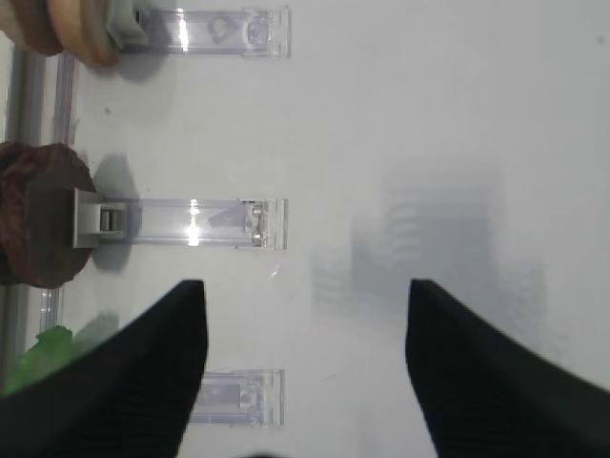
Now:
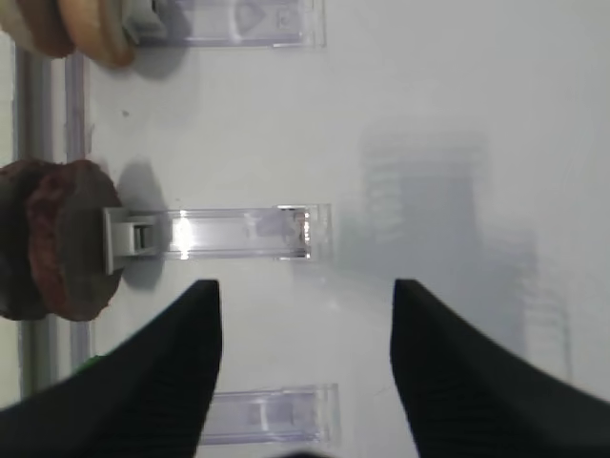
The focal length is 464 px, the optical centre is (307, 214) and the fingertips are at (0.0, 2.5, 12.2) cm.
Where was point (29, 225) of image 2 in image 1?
[2, 193]
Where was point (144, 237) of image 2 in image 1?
[113, 220]
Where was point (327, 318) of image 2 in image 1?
[278, 306]
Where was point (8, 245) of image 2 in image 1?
out of view
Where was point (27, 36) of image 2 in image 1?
[19, 34]
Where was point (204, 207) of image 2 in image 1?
[173, 197]
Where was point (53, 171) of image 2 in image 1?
[32, 151]
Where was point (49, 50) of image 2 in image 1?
[38, 47]
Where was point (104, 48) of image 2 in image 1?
[84, 46]
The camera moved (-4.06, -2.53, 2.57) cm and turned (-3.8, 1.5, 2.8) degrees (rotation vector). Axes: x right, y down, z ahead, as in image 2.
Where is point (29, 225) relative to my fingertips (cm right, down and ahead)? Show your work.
In image 1: (2, 193)
Lens distortion: small
Corrected for the turn = (2, 193) rotated by (3.8, -1.5, -2.8) degrees = (-18, 177)
Shift in y = 177 - 225 = -48 px
Pixels from centre = 177 - 214 = -37 px
Depth = (focal length × move down - pixels from centre × move ahead) / shift = (464 × (-2.53) - (-37) × 2.57) / (-48) = (-1173.92 - (-95.09)) / (-48) = -1078.83 / (-48) = 22.5 cm
Right of the camera ≈ -13.3 cm
Down from the camera ≈ 0.5 cm
From the fingertips = (right, down, depth) - fingertips = (-13.3, 0.5, 22.5) - (0.0, 2.5, 12.2) = (-13.3, -2.0, 10.3) cm
If I closed now, would that point be between the fingertips? no
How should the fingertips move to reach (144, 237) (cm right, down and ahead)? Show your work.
In image 1: (113, 220)
Lens distortion: small
Corrected for the turn = (113, 220) rotated by (3.8, -1.5, -2.8) degrees = (98, 199)
Shift in x = 98 - 144 = -46 px
Pixels from centre = 98 - 307 = -209 px
Depth = (focal length × move right - pixels from centre × move ahead) / shift = (464 × (-4.06) - (-209) × 2.57) / (-46) = (-1883.84 - (-537.13)) / (-46) = -1346.71 / (-46) = 29.3 cm
Right of the camera = (x - centre x) × depth / focal length = (144 - 307) × 29.3 / 464 = -10.3 cm
Down from the camera = (y - centre y) × depth / focal length = (237 - 214) × 29.3 / 464 = 1.5 cm
From the fingertips = (right, down, depth) - fingertips = (-10.3, 1.5, 29.3) - (0.0, 2.5, 12.2) = (-10.3, -1.0, 17.1) cm
If I closed now, would that point be between the fingertips? no
